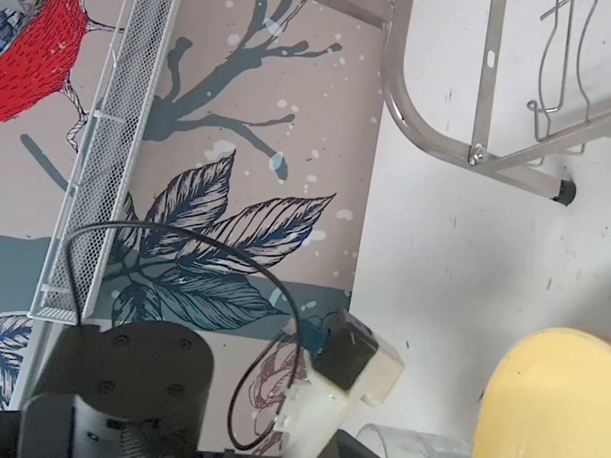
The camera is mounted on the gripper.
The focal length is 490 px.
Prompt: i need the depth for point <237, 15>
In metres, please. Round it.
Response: Point <237, 15> sits about 0.80 m away.

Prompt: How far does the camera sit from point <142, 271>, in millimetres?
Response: It's about 752 mm away.

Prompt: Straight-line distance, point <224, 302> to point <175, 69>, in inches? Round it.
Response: The distance is about 13 in.

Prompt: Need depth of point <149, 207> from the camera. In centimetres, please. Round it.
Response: Its depth is about 76 cm.

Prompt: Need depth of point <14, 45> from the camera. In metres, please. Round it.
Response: The depth is 0.74 m.

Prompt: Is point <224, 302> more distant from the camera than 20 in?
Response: yes

